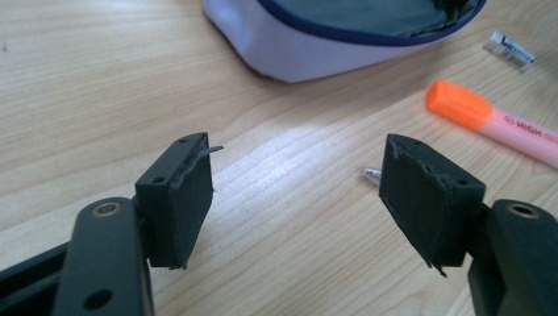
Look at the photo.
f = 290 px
how far away is the case located at <342, 33> from the camera in this shot
Round it. Write numbers in words. Fourteen centimetres
Compute the depth of point <138, 65> in camera coordinates. Round it. Write numbers in words. Sixteen centimetres
What is the distance between the highlighter located at <491, 121> and the case located at <342, 33>, measured point to point? Round it. Write numbers in words. Thirteen centimetres
